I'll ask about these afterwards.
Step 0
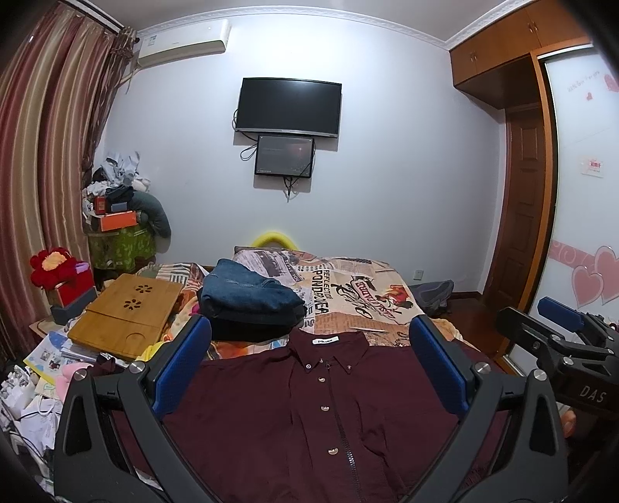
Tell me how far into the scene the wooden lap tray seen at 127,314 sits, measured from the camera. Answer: 0.63 meters.
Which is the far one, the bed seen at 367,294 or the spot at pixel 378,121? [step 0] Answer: The spot at pixel 378,121.
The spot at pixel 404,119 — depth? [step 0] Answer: 1.57 meters.
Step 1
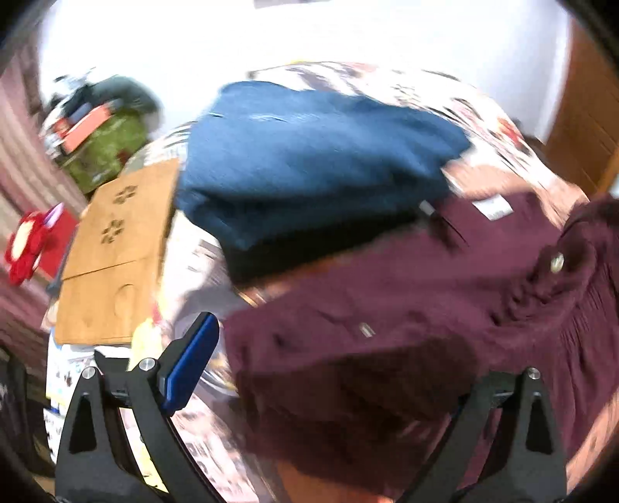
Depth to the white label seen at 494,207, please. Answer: 0.23 meters.
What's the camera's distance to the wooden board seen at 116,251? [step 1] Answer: 0.38 meters.
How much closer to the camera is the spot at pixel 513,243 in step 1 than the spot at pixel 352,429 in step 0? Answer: 0.11 meters.
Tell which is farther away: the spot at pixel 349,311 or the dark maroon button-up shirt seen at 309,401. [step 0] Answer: The spot at pixel 349,311.
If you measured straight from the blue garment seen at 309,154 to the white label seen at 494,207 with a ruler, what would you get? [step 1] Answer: 0.25 meters.
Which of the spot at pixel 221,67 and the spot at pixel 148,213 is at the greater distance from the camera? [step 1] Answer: The spot at pixel 221,67.
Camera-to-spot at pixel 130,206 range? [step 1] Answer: 0.46 meters.
